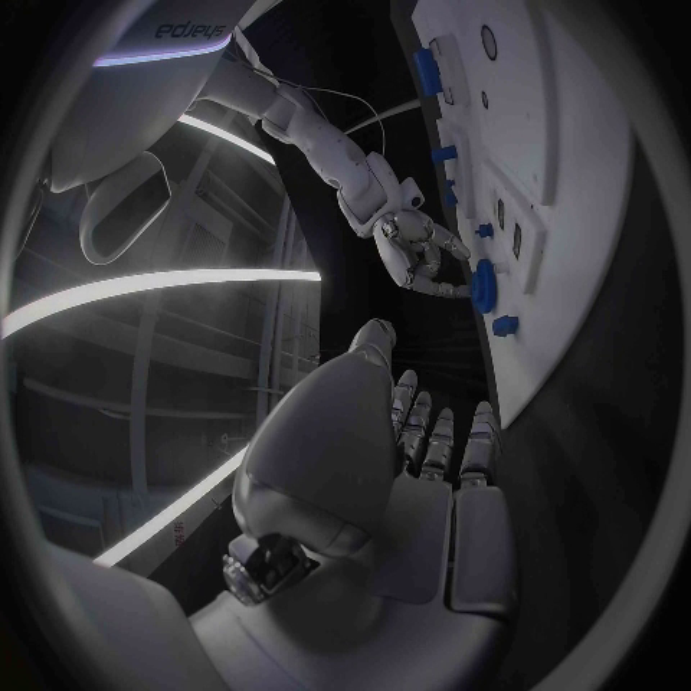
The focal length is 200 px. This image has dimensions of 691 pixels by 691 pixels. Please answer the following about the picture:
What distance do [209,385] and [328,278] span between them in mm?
1740

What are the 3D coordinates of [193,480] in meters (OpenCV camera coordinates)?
(-1.761, 1.213, 1.638)

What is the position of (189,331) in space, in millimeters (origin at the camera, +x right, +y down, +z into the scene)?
(-1742, -128, 1748)

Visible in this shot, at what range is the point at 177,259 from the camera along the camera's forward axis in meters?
1.631

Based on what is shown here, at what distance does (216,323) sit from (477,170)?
8.572 feet

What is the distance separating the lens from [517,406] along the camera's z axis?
130mm

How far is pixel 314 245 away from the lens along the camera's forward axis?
4.586 ft

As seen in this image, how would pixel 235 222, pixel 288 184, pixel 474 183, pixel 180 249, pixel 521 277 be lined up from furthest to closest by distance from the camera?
pixel 235 222 > pixel 180 249 > pixel 288 184 > pixel 474 183 > pixel 521 277

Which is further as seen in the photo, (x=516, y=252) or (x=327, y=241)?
(x=327, y=241)

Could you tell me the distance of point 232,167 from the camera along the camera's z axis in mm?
2196

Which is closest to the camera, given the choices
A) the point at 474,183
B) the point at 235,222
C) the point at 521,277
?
the point at 521,277

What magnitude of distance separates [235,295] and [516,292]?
9.164ft

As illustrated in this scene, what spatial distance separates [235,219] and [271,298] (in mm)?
1116

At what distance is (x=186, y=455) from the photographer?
1.629m

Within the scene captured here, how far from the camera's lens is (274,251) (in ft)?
9.550

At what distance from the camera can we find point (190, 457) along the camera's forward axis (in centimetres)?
167.1

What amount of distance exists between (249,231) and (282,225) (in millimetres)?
613

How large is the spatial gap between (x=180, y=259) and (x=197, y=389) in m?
1.192

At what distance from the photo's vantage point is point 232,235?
2320 mm

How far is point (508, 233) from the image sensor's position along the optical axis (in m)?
0.108

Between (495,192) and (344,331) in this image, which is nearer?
(495,192)

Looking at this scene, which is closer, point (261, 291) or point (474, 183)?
point (474, 183)

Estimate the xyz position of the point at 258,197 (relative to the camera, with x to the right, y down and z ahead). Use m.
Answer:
(-1.497, -1.962, 2.728)
